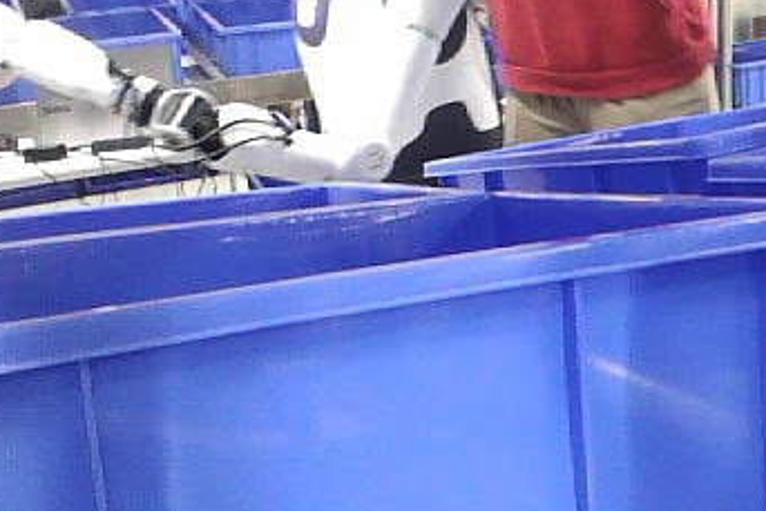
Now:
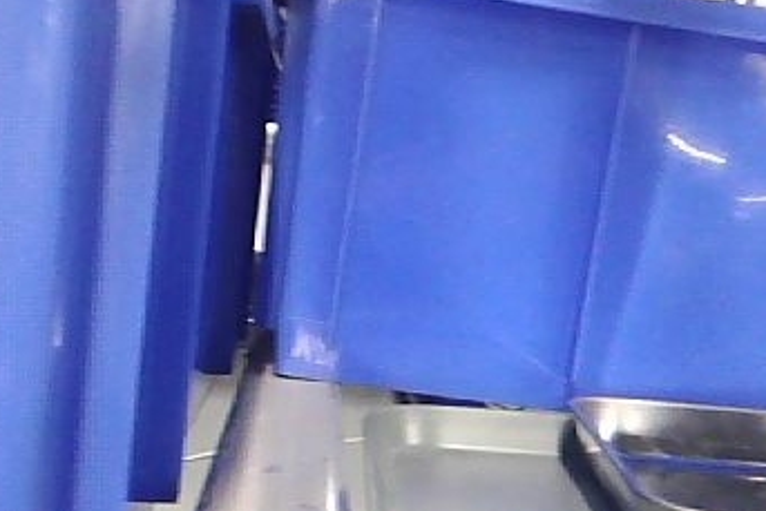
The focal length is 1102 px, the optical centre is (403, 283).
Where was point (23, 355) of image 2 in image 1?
out of view
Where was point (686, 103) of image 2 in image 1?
[171, 404]
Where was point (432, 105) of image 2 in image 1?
out of view
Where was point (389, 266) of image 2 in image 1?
out of view
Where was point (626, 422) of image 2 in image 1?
out of view
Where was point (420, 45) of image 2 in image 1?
out of view
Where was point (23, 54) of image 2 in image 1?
out of view
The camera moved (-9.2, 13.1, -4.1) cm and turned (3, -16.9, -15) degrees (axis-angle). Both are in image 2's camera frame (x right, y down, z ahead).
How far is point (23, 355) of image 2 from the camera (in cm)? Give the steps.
Match in image 1: out of view, so can't triangulate
Estimated depth ~ 19.0 cm
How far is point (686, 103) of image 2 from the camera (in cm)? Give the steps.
Match in image 1: (171, 404)
Lens distortion: small
Without the rotation = (171, 404) rotated by (-3, 16.9, 15) degrees = (465, 438)
Shift in y = 438 - 103 = 335 px
Pixels from centre = 438 - 283 = 155 px
Depth = (focal length * move down - pixels from centre * move ahead) / shift = (1102 * 13.1 - 155 * (-4.1)) / 335 = (14436.2 - (-635.5)) / 335 = 15071.7 / 335 = 45.0 cm
